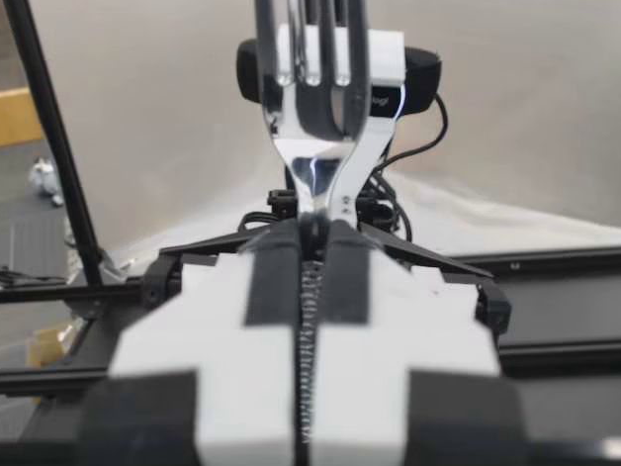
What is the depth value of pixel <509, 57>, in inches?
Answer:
It's about 31.5 in away.
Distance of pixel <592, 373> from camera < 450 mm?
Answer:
Nope
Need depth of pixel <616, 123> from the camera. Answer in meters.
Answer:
That's 0.794 m.
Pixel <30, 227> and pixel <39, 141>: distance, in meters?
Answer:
~1.188 m
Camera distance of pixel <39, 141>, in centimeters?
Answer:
About 367.0 cm from the camera.
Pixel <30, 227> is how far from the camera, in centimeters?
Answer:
I'd say 266.9 cm.
